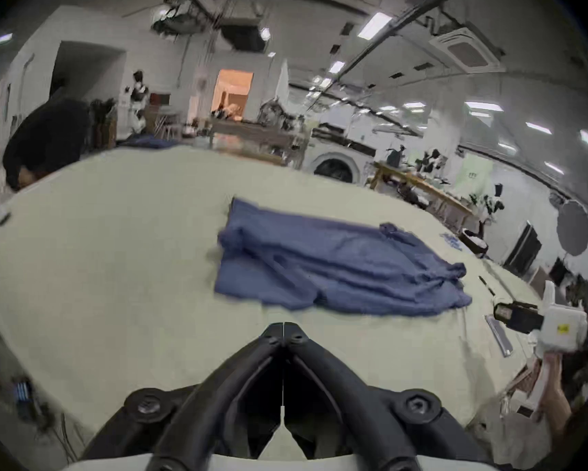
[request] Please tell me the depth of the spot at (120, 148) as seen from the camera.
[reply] 0.67 m.
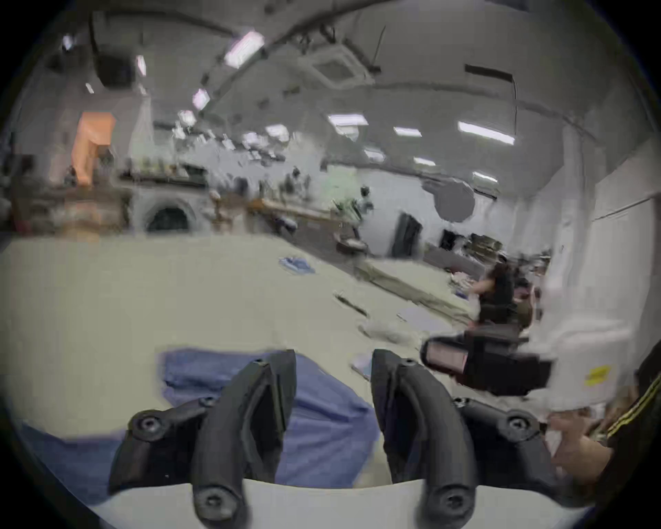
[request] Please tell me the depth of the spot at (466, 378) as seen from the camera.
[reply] 0.13 m.
